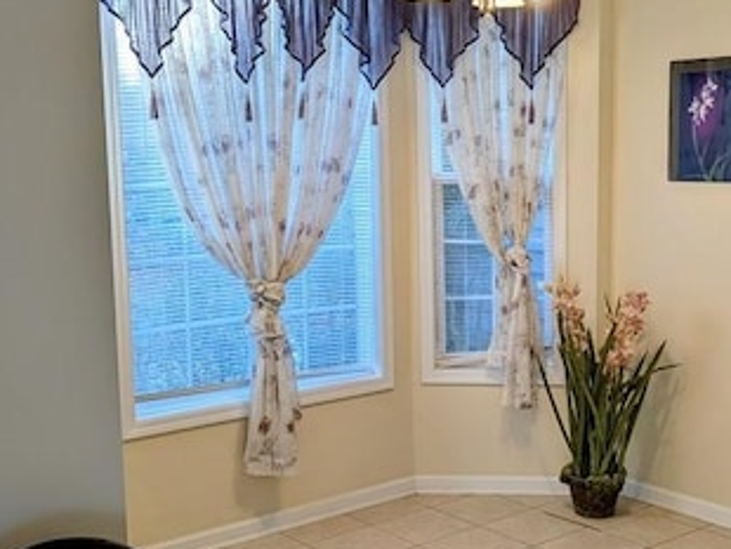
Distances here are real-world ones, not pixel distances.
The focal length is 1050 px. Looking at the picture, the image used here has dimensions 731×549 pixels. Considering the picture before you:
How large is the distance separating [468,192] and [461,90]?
0.45m

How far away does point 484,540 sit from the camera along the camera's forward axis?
435 cm

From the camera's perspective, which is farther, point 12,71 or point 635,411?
point 635,411

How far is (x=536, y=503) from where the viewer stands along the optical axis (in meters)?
4.78

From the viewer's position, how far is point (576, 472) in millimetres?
4597

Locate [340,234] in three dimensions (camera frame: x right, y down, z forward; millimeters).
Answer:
(-105, -179, 4750)

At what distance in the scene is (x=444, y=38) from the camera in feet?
15.3

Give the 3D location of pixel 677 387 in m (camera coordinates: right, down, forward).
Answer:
(1.39, 0.50, 4.57)

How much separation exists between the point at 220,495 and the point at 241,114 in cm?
157

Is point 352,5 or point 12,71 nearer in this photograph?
point 12,71

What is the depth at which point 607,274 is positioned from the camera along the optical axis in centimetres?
479

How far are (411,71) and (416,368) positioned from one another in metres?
1.37

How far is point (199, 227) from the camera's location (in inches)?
167

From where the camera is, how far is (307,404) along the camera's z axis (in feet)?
15.2

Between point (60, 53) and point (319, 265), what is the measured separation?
2926 mm

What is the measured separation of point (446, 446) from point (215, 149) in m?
1.81

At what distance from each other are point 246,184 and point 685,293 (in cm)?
193

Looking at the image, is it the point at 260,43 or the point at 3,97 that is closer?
the point at 3,97

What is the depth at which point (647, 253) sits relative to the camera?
464 cm

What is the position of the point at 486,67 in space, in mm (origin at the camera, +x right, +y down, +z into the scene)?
(547, -929, 4684)

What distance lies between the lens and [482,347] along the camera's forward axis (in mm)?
4975
